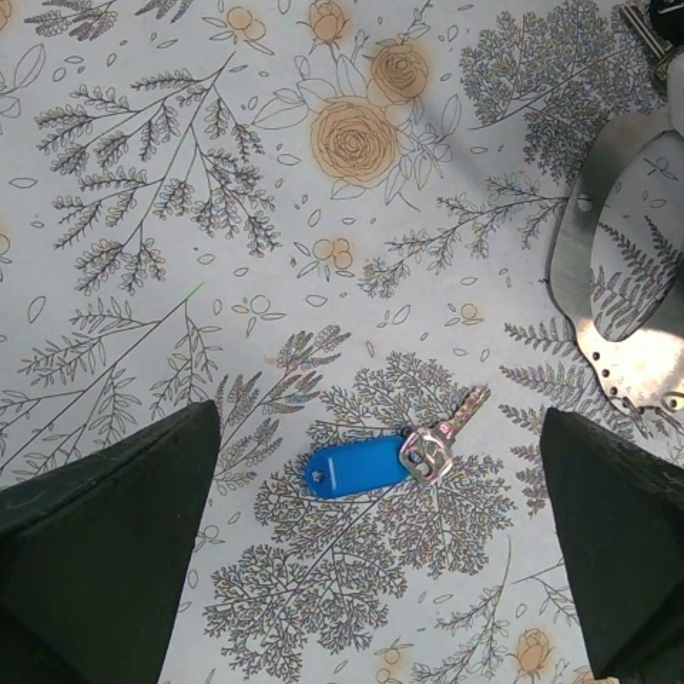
Input: How far forward until the jaws are level with the blue-tagged key at (351, 469) (m)? Number only.
Output: 0.047
Input: Which direction and how far sideways to align the fingertips with the blue-tagged key at (351, 469) (m)? Number only. Positive means right.
Output: -0.013
